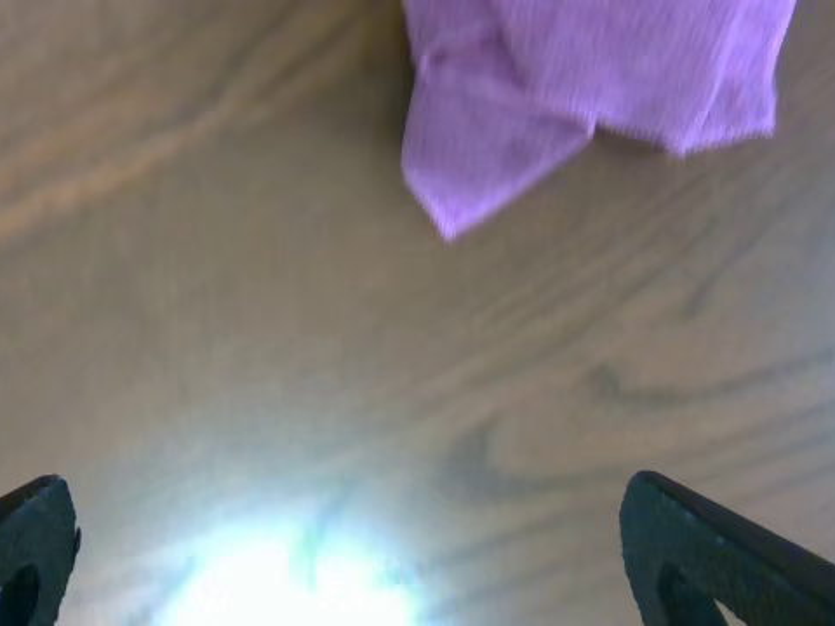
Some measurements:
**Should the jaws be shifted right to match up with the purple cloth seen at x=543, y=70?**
yep

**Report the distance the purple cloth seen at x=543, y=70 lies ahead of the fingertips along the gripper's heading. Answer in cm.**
20.0 cm

